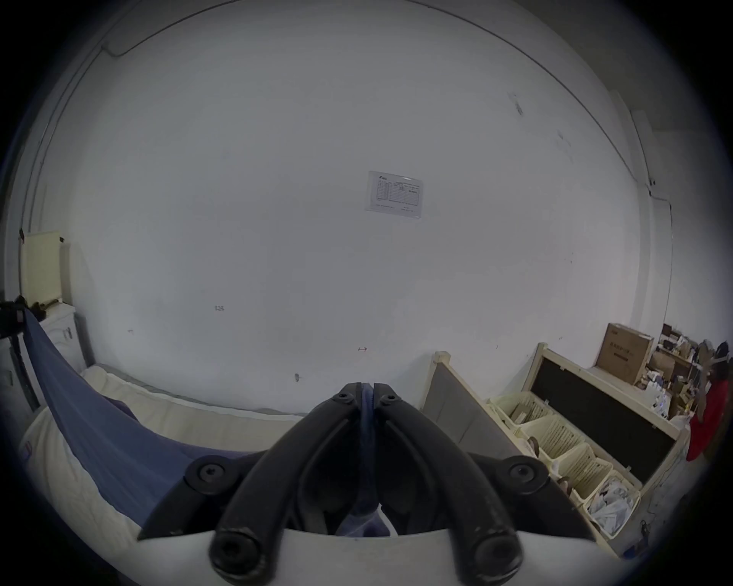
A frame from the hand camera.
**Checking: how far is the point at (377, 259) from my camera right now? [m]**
0.822m

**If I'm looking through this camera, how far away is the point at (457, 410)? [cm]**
63.9cm

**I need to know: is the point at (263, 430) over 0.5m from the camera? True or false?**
True

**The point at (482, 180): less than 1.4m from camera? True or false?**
True

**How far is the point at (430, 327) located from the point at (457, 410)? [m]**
0.380m

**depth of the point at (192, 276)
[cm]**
70.5cm

